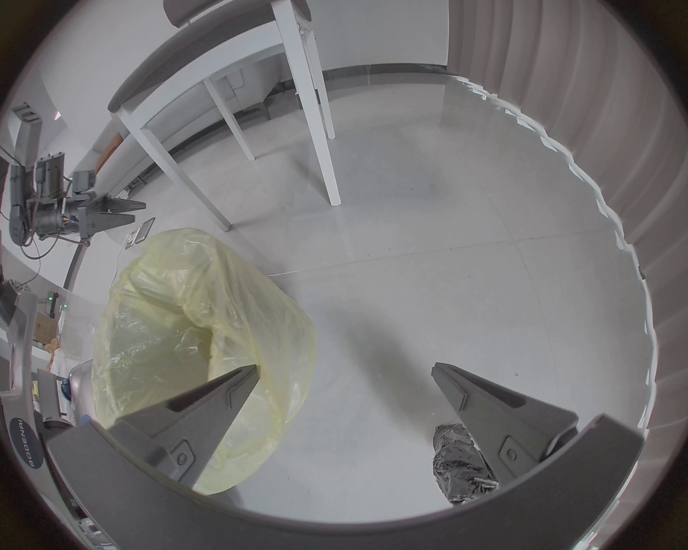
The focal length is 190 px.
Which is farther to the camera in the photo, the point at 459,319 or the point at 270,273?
the point at 270,273

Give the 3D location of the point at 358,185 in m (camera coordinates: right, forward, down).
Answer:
(0.041, 0.467, -0.241)

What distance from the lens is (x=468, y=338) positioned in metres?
0.28

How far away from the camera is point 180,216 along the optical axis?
0.59m

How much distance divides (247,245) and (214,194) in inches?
14.37

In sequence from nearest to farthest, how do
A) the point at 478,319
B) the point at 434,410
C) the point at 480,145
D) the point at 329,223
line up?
1. the point at 434,410
2. the point at 478,319
3. the point at 329,223
4. the point at 480,145

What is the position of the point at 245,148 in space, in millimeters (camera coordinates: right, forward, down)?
(-377, 586, -493)

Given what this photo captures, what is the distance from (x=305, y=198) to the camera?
18.84 inches

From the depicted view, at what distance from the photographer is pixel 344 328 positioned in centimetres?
32.6

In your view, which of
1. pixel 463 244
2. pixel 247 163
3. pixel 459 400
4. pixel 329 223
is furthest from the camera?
pixel 247 163

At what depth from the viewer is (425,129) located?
0.56 metres

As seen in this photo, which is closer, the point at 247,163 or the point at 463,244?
the point at 463,244

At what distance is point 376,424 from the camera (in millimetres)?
251

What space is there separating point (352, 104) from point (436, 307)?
1042 mm

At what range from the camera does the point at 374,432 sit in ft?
0.80

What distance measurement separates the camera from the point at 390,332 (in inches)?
12.19

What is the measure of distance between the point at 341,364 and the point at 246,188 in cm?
61.0

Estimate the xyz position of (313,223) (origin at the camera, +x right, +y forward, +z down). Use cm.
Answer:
(-7.1, 43.5, -12.5)

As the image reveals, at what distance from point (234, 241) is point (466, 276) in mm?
562

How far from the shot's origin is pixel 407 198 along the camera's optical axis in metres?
0.42

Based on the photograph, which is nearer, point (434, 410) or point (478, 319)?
point (434, 410)

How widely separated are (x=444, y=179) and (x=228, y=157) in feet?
3.03

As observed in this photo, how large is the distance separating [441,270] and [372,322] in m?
0.17
